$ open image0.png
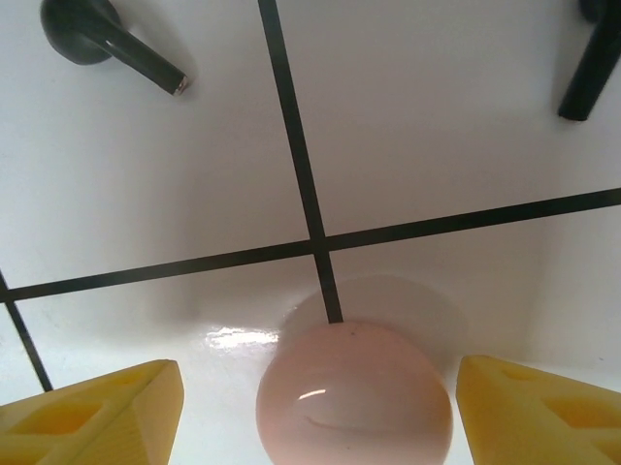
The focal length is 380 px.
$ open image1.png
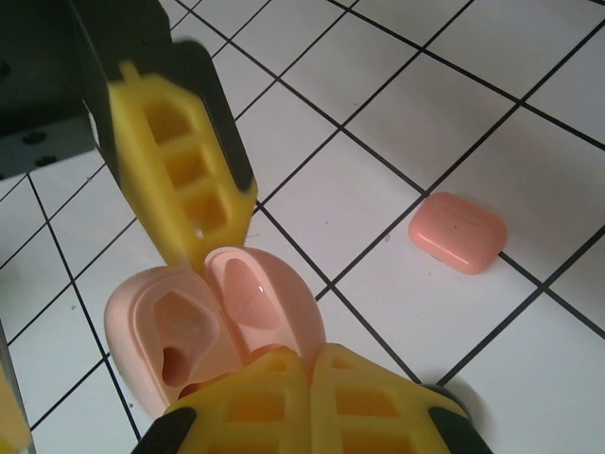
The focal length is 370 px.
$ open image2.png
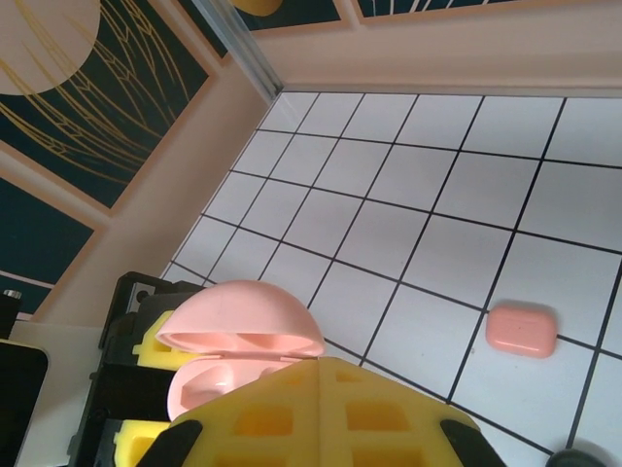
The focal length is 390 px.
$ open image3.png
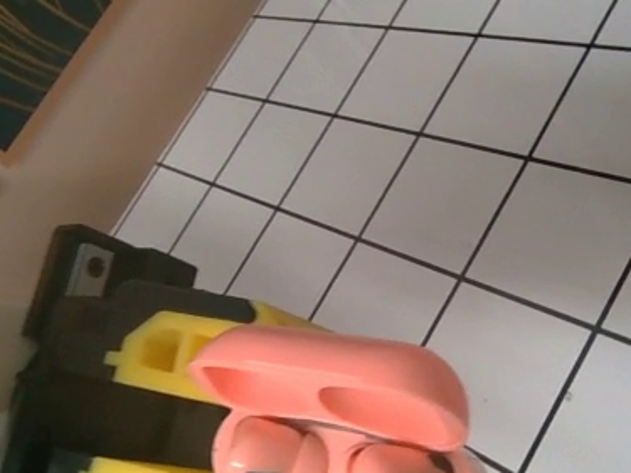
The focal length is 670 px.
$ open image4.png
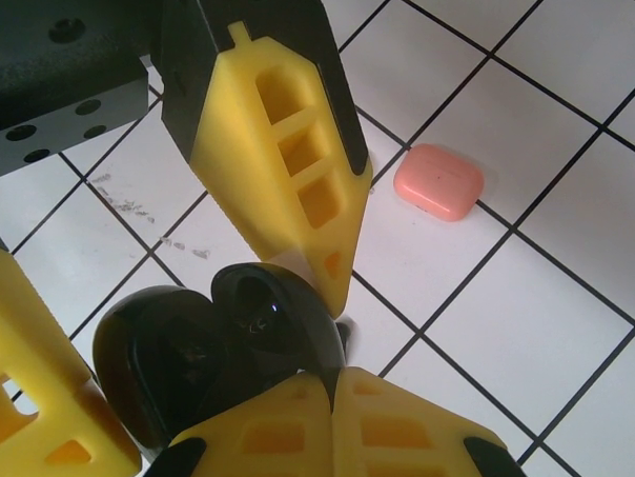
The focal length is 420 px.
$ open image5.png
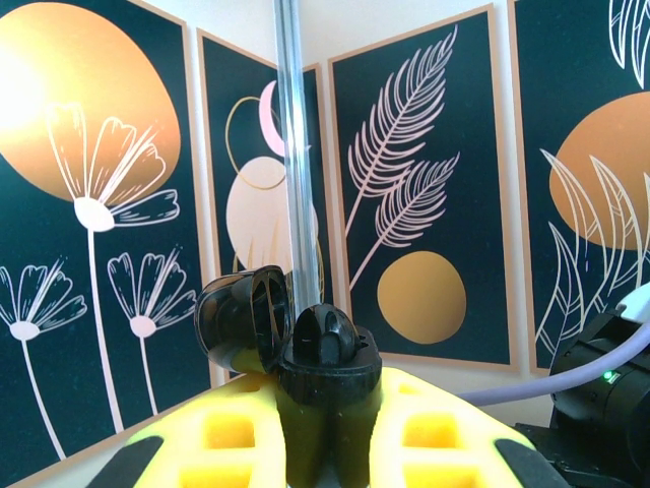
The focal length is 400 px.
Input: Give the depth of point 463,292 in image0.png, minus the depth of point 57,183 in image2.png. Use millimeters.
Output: -485 millimeters
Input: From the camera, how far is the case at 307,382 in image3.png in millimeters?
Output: 124 millimeters
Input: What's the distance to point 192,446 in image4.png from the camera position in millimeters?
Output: 61 millimeters
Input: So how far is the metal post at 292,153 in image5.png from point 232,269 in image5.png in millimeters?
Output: 302 millimeters
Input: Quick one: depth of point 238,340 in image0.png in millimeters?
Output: 110 millimeters
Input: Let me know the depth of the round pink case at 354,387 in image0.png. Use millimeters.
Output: 94 millimeters
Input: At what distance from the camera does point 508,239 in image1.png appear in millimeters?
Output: 253 millimeters
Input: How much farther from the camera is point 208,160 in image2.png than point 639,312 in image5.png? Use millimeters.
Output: 530 millimeters
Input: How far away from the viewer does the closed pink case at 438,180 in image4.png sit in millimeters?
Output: 291 millimeters
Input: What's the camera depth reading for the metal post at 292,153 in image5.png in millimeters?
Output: 880 millimeters
